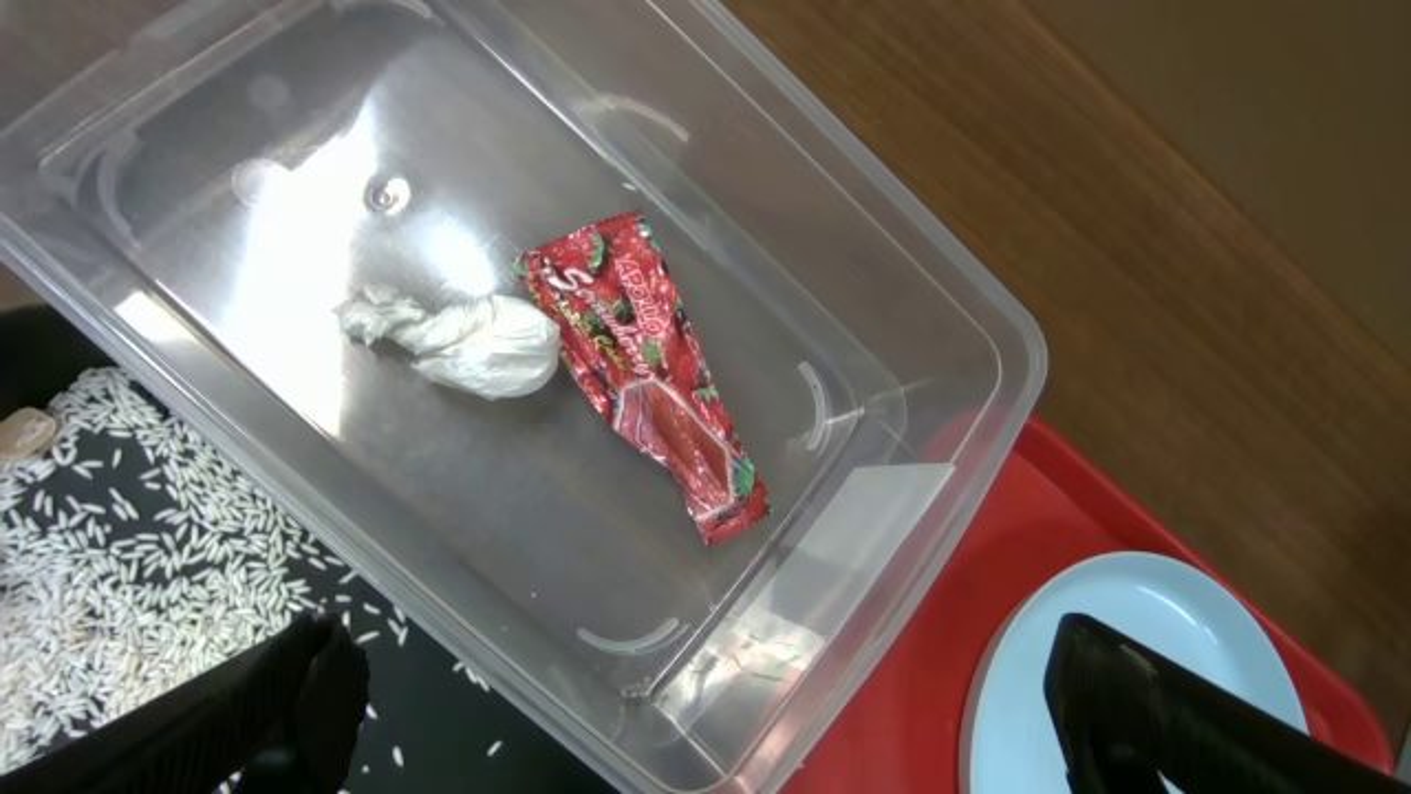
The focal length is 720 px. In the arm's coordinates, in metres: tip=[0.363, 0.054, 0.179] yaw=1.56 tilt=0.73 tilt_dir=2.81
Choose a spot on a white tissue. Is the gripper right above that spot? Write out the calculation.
White tissue: at (481, 345)
Where the gripper would land: (568, 597)
Offset right in the image ≈ -0.037 m
Offset up in the image ≈ 0.085 m
Image right, in the arm's axes = (cos(yaw), sin(yaw)) = (cos(1.56), sin(1.56)) = (0.011, 1.000)
Image up, in the arm's axes = (-sin(yaw), cos(yaw)) = (-1.000, 0.011)
Move = offset right × image right + offset up × image up = -0.037 × (0.011, 1.000) + 0.085 × (-1.000, 0.011) = (-0.085, -0.036) m
Goal = tip + move = (0.363, 0.054) + (-0.085, -0.036) = (0.278, 0.018) m
Length of the move = √((-0.085)² + (-0.036)²) = 0.092 m
Lined up (within 0.02 m)? 0.092 ≥ 0.02, so no
